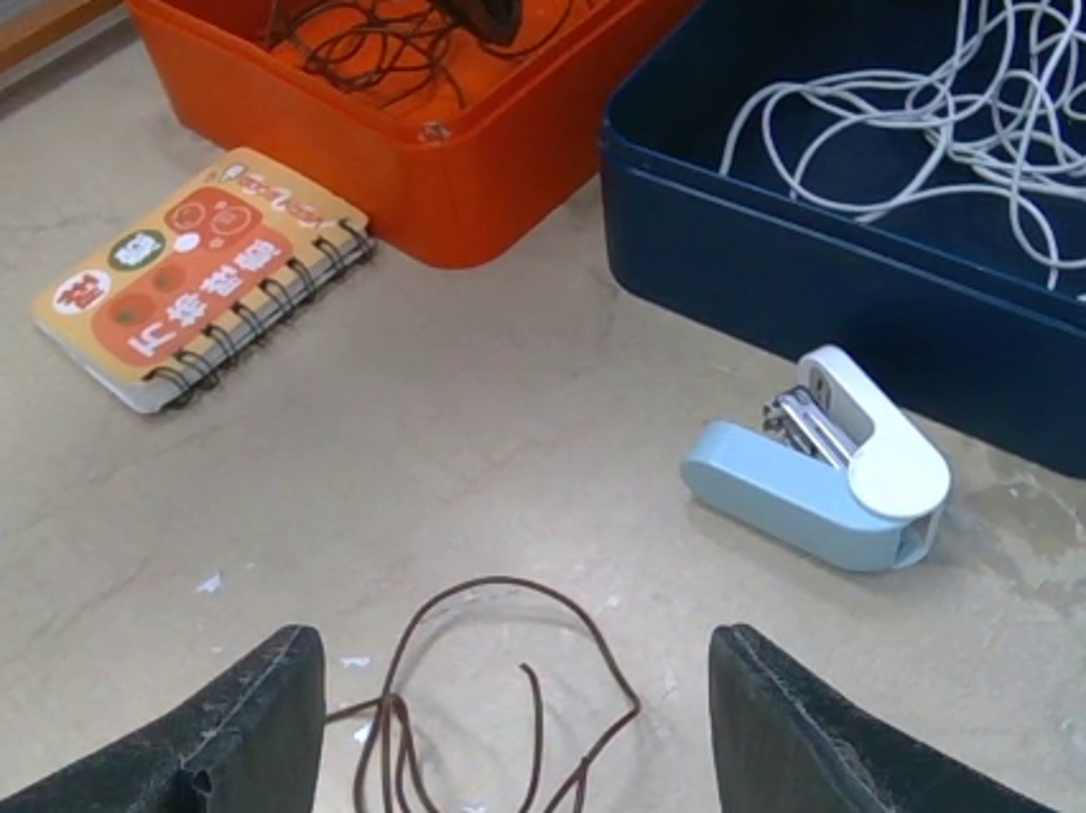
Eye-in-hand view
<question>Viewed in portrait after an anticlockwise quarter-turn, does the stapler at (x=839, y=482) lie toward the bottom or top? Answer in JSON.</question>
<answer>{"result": "top"}</answer>
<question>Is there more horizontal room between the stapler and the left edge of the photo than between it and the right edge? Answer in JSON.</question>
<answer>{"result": "yes"}</answer>
